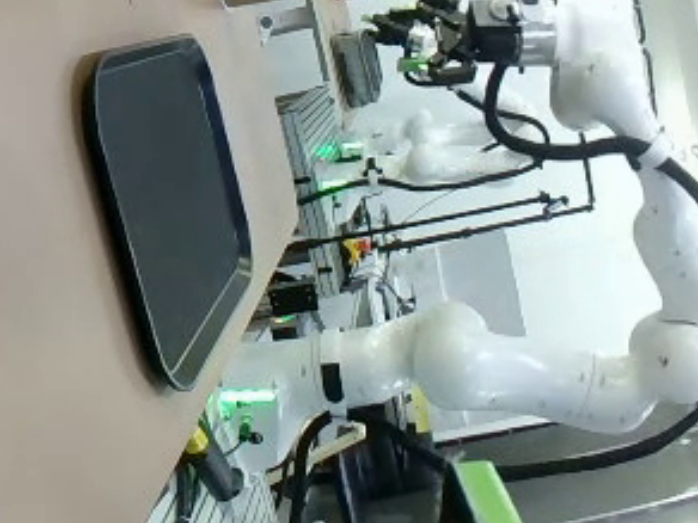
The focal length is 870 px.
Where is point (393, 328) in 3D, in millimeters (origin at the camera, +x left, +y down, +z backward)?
(-61, 91, -1182)

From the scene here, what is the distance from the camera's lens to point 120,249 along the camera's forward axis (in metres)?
0.606

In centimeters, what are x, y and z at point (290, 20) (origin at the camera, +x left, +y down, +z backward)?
(18.4, -80.1, -280.7)

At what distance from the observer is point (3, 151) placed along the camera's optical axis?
0.449 metres

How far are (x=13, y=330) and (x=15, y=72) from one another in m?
0.159

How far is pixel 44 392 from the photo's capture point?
45.1cm

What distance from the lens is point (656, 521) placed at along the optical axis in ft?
13.431

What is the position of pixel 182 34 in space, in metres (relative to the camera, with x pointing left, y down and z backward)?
(0.175, -0.243, -0.896)

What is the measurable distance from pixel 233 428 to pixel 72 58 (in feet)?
2.344

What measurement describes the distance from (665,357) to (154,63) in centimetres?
75.6

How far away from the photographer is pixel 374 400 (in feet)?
3.861

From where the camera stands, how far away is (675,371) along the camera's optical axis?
1099 mm

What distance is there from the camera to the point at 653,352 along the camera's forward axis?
1113 mm

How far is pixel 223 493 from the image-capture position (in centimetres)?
110.7

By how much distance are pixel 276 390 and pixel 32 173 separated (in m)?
0.717

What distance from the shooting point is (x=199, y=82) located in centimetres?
92.6
